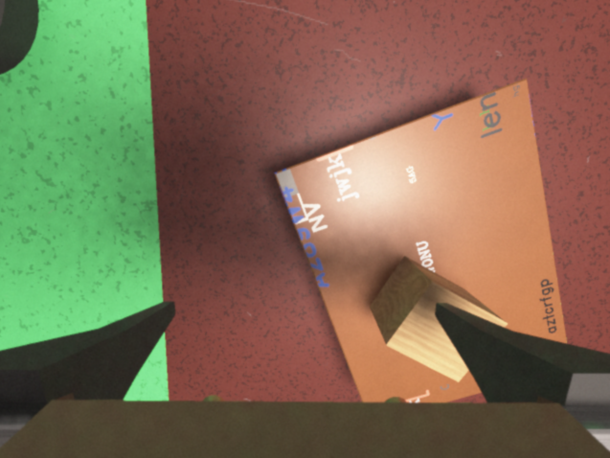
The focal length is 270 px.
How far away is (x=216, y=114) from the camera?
6.68 inches

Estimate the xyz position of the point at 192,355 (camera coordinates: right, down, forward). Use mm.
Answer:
(-89, 101, 213)

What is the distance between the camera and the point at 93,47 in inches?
6.40

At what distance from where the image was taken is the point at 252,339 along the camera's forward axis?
8.22 inches

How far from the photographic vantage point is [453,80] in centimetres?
16.4

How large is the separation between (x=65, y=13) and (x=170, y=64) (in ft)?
0.217

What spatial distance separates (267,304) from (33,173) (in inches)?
7.19

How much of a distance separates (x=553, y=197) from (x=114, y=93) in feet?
0.971

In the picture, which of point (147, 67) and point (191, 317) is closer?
point (147, 67)

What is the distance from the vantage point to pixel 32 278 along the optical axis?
19.9 cm

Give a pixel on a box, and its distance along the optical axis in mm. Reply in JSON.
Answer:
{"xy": [434, 217], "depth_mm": 144}

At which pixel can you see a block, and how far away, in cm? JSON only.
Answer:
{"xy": [417, 319], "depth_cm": 12.0}

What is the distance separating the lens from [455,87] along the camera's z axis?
0.165 metres

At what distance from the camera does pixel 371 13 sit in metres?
0.156

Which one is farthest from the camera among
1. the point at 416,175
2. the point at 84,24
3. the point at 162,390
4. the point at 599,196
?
the point at 162,390

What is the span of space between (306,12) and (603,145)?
0.205 metres

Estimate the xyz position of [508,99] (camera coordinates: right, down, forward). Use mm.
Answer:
(99, -63, 130)

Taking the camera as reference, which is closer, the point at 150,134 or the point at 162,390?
the point at 150,134

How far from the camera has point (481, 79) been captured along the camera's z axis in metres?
0.164
